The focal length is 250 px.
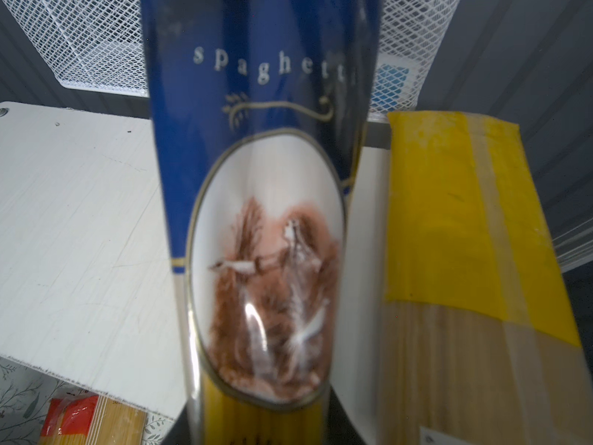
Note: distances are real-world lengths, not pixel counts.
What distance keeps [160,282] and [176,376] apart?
0.05 meters

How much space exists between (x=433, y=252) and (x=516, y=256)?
37 millimetres

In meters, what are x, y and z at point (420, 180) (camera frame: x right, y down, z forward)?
(0.076, -0.025, 0.167)

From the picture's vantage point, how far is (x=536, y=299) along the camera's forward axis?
0.418 ft

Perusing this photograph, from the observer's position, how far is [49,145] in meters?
0.20

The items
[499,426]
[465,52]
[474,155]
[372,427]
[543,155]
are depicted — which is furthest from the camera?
[543,155]

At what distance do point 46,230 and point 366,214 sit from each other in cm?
23.6

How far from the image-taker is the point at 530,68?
307 millimetres

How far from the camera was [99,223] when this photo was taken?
16.9cm

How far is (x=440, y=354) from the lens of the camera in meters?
0.12

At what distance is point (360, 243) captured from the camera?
0.17m

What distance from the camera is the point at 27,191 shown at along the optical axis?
0.589ft

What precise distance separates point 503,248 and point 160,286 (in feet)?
0.63

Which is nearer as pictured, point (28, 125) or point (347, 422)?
point (347, 422)

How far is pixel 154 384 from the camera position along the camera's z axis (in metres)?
0.12

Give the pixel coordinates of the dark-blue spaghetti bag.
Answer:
[259,115]

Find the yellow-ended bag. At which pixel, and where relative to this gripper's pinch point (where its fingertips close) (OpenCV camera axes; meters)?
[460, 231], offset (0.099, -0.044, 0.051)

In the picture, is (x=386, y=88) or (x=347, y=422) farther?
(x=386, y=88)

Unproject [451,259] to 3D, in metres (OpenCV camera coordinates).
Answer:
(0.076, 0.017, 0.136)
